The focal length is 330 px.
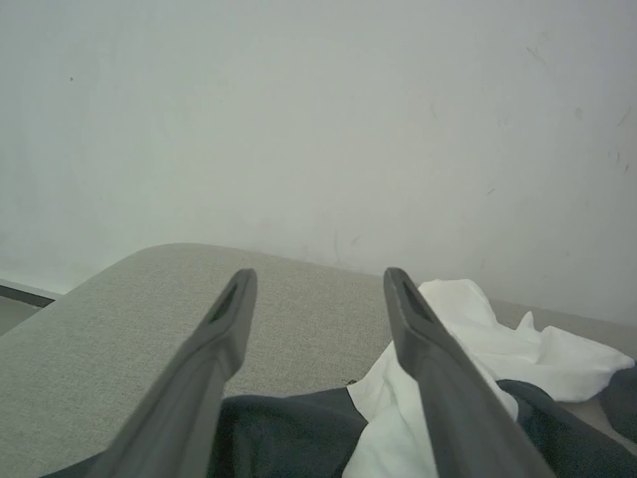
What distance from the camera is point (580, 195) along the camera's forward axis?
476mm

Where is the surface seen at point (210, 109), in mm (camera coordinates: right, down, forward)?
(-185, -220, 555)

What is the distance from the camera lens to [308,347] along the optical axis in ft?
1.00

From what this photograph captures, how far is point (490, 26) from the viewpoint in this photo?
1.363ft

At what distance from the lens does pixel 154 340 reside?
0.994 ft

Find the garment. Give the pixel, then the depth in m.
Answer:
(493, 345), 0.305 m

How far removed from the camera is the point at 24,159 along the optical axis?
68.5cm

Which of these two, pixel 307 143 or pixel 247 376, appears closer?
pixel 247 376

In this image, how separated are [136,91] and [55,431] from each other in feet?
1.77

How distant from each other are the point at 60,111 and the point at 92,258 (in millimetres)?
330

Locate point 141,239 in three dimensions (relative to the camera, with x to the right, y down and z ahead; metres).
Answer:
(-0.382, 0.003, 0.713)

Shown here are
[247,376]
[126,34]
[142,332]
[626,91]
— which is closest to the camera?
[247,376]

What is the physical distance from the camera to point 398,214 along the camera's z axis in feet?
1.83

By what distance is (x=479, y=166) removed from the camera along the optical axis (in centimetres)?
49.5

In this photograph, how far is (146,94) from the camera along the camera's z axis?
567mm

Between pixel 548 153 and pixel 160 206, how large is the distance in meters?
0.69

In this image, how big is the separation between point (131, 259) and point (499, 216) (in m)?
0.57

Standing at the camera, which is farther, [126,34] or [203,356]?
[126,34]
